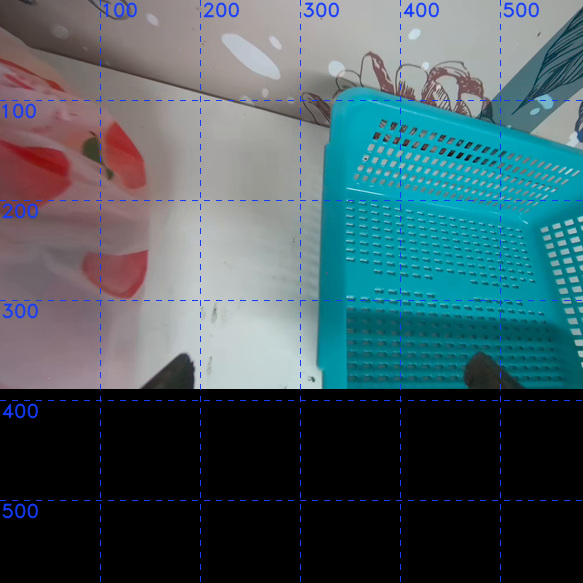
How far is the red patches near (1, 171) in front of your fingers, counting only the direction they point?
6.2 centimeters or so.
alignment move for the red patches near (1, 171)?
Translate 15.1 centimeters left and 4.4 centimeters up.
